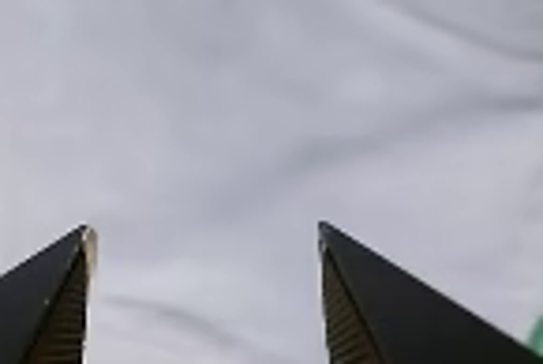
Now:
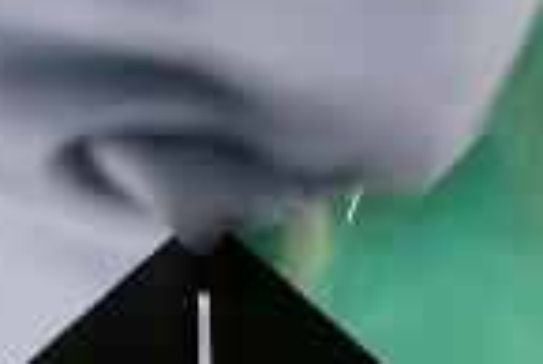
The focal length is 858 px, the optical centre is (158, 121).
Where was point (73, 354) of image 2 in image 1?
on the gripper
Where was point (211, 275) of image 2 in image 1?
on the gripper
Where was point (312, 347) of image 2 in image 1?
on the gripper
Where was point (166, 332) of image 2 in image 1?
on the gripper
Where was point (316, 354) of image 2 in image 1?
on the gripper
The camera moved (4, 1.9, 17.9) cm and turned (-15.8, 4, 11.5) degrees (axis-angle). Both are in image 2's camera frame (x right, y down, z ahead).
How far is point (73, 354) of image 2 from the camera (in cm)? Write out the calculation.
Match in image 1: it moves with the camera, so can't triangulate
Depth by eye ≈ 11.2 cm
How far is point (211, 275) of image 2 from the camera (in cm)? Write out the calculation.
Match in image 1: it moves with the camera, so can't triangulate
Depth by eye ≈ 14.3 cm
